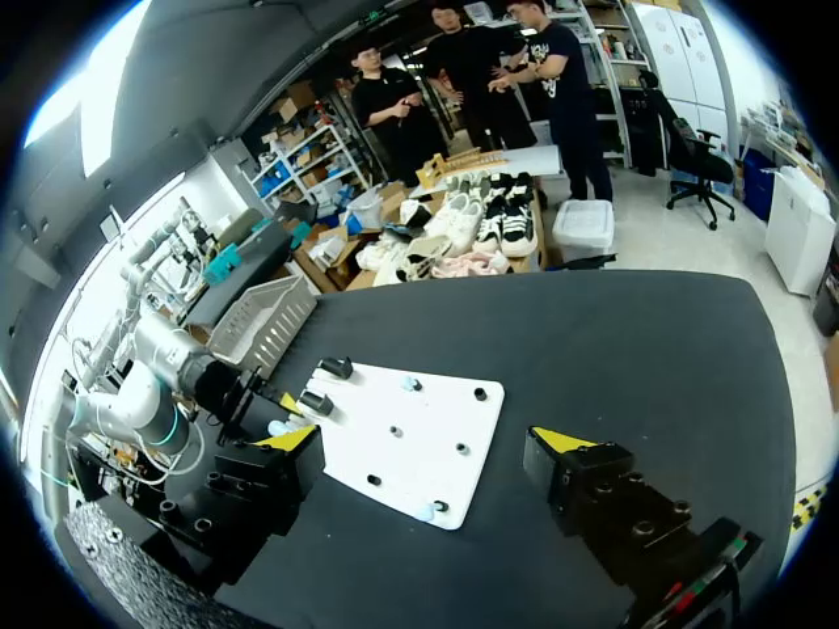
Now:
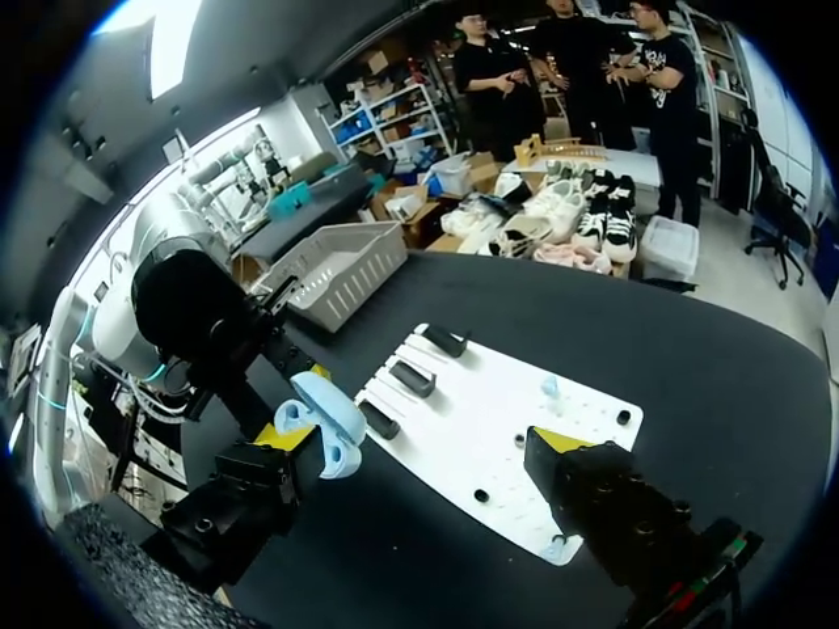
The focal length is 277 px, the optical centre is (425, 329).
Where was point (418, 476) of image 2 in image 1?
[331, 475]
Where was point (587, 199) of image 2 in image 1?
[486, 206]
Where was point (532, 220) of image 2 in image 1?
[432, 240]
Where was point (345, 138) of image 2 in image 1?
[267, 190]
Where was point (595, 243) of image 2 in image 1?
[494, 245]
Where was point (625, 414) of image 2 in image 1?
[481, 391]
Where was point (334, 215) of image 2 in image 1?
[263, 273]
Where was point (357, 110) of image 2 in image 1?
[274, 161]
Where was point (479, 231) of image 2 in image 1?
[389, 261]
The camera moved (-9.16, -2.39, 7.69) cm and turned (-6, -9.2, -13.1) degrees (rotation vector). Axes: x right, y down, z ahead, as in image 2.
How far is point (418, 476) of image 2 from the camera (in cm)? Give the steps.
Match in image 1: (331, 475)
Lens distortion: too large to triangulate
Estimated depth: about 24.4 cm
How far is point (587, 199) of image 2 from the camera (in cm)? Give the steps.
Match in image 1: (486, 206)
Lens distortion: too large to triangulate
Estimated depth: about 81.4 cm
